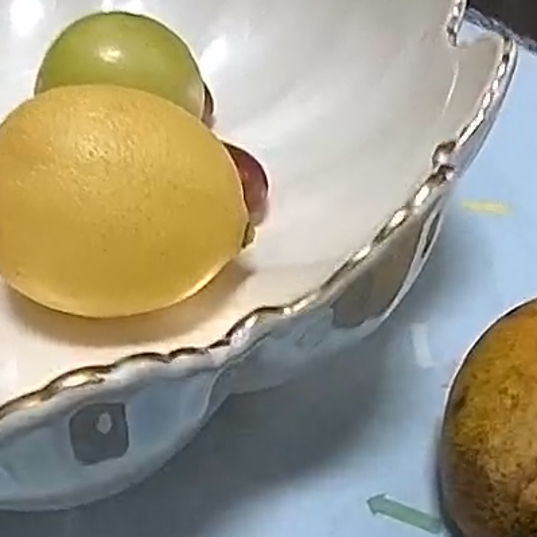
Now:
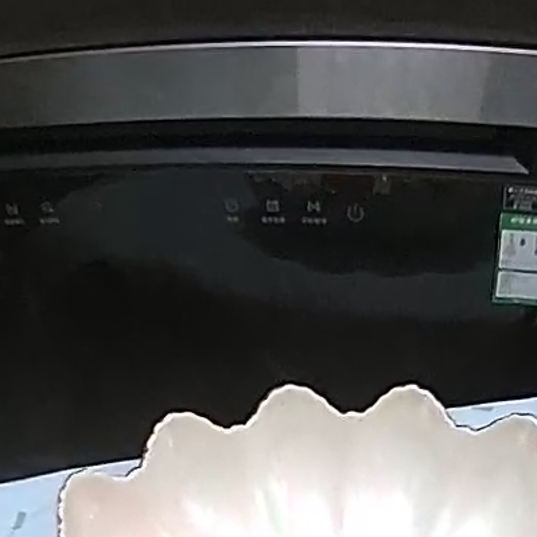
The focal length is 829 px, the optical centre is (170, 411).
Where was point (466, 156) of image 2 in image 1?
out of view
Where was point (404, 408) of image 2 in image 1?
out of view
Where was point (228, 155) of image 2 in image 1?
out of view
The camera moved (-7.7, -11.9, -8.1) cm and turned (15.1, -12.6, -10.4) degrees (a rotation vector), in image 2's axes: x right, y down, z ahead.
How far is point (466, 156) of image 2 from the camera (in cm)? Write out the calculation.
Match in image 1: out of view, so can't triangulate
Depth by eye ≈ 49.3 cm
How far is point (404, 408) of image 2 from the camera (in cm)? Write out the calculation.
Match in image 1: out of view, so can't triangulate
Depth by eye ≈ 40.9 cm
